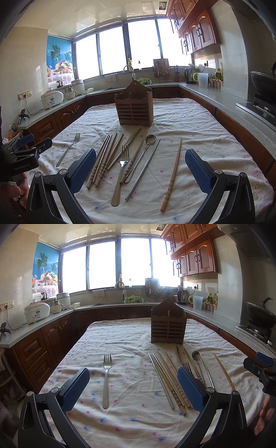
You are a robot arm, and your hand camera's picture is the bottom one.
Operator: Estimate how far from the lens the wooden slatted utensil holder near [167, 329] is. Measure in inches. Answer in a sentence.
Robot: In camera coordinates, the wooden slatted utensil holder near [167, 329] has a depth of 16.2 inches.
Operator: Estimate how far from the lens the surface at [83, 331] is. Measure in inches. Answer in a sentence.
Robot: In camera coordinates, the surface at [83, 331] has a depth of 58.6 inches.
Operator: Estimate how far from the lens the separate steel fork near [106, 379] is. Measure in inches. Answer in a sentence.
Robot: In camera coordinates, the separate steel fork near [106, 379] has a depth of 10.1 inches.
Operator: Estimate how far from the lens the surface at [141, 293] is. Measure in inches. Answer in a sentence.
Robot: In camera coordinates, the surface at [141, 293] has a depth of 70.8 inches.
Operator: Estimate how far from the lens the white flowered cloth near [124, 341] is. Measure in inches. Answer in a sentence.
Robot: In camera coordinates, the white flowered cloth near [124, 341] has a depth of 18.2 inches.
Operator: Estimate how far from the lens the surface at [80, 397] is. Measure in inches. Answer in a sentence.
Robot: In camera coordinates, the surface at [80, 397] has a depth of 7.7 inches.
